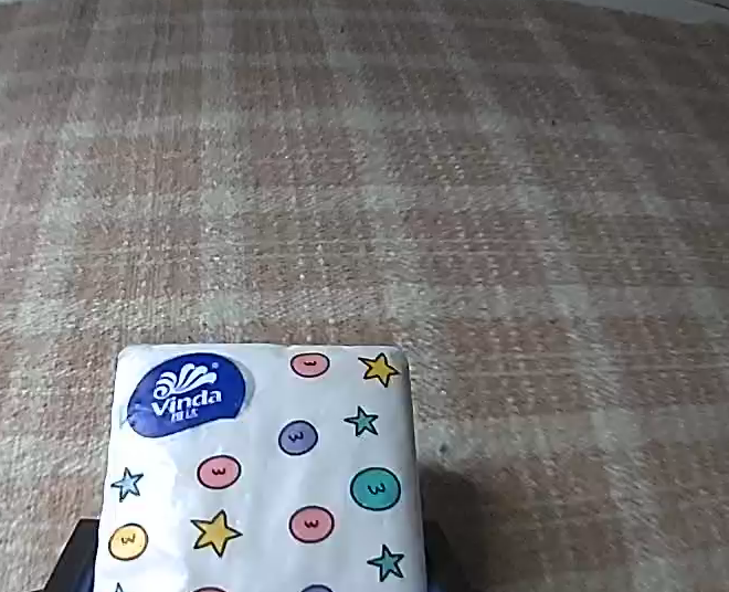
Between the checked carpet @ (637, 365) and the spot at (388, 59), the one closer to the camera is the checked carpet @ (637, 365).
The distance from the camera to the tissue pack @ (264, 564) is three inches.
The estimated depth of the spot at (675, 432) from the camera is six inches.
